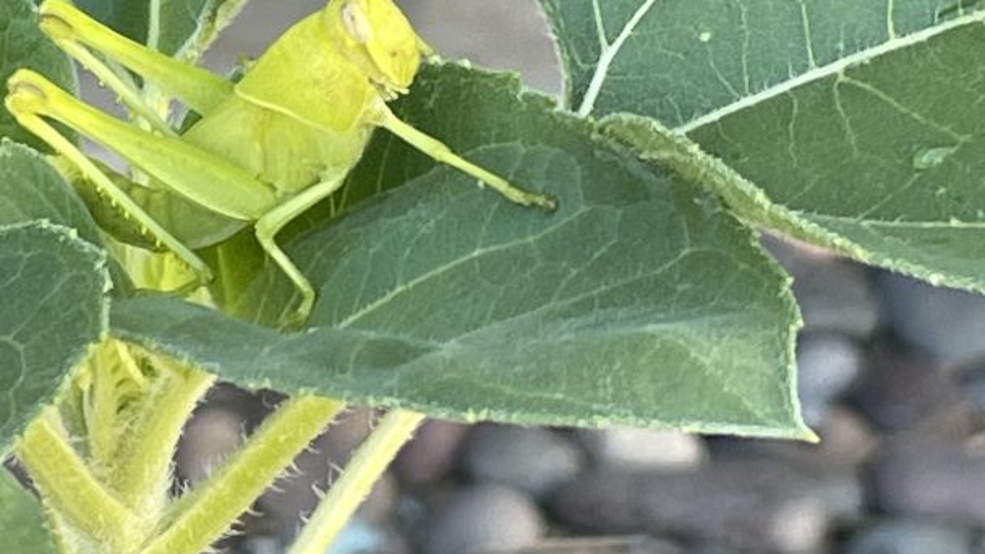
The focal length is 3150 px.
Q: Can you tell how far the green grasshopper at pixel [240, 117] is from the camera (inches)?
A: That's 12.4 in.
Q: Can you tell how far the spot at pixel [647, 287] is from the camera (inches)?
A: That's 10.1 in.
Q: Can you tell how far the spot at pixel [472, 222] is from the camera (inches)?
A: That's 10.7 in.
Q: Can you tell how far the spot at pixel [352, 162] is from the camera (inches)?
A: That's 12.0 in.
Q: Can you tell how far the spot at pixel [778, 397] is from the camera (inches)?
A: That's 9.4 in.
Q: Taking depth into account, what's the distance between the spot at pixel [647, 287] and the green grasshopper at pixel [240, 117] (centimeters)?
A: The distance is about 6.9 cm.
